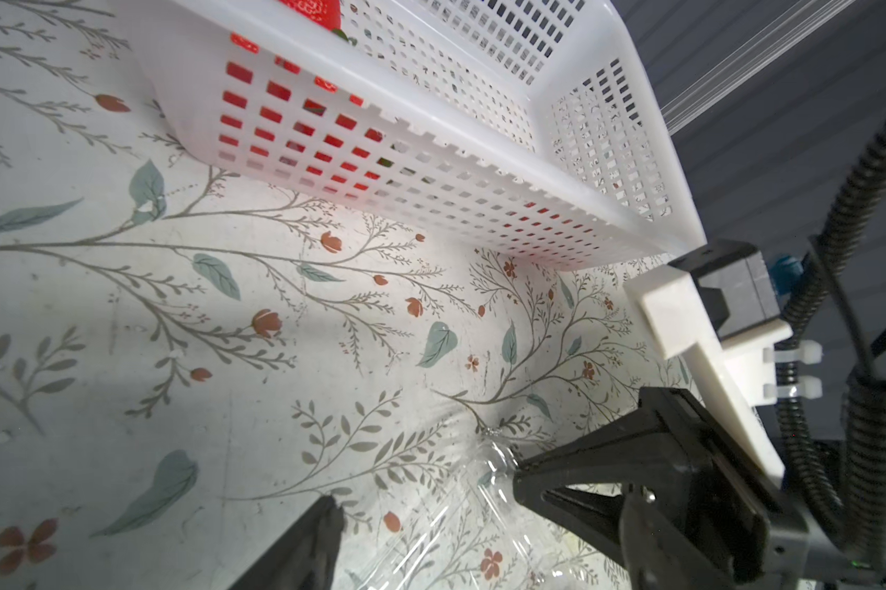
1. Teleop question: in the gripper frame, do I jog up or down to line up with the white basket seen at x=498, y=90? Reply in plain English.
In the gripper's own frame, the vertical direction toward the white basket seen at x=498, y=90 is up.
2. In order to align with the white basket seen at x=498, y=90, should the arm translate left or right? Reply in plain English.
To center on the white basket seen at x=498, y=90, the arm must translate right.
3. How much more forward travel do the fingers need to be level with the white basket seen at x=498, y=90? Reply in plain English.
Along where the gripper points, the separation between its tips and the white basket seen at x=498, y=90 is 34.0 centimetres.
